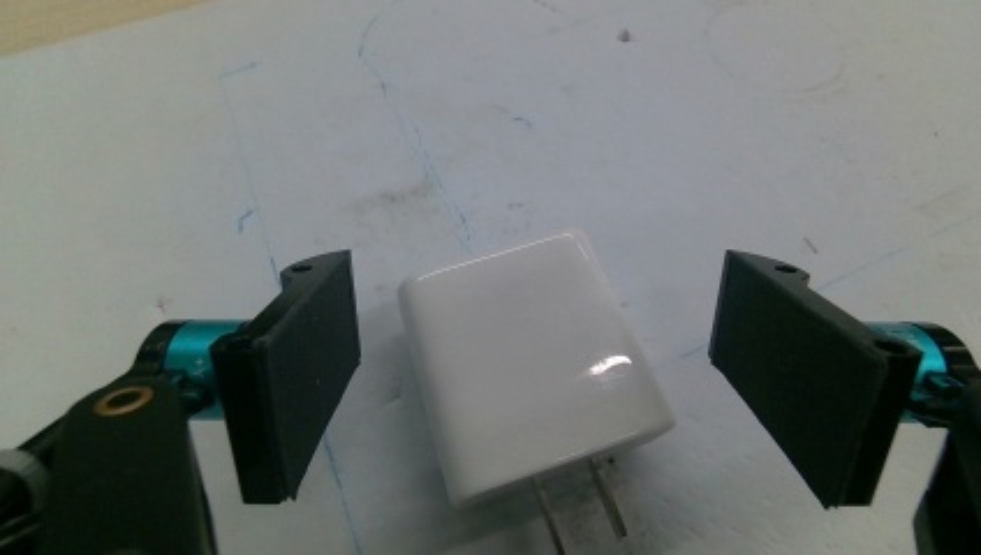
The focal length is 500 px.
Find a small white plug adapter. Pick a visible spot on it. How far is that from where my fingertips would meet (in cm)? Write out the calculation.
Where the fingertips would meet: at (533, 310), depth ≈ 11.4 cm
Small white plug adapter: at (535, 368), depth ≈ 10.3 cm
Forward = object depth − fingertip depth = 10.3 − 11.4 = -1.1 cm
Right of the fingertips ≈ 0.0 cm
Down from the fingertips ≈ 1.1 cm
Distance = √(forward² + right² + down²) = √((-1.1)² + 0.0² + 1.1²) = 1.6 cm
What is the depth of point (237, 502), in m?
0.115
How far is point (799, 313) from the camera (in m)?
0.077
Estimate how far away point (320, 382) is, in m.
0.083
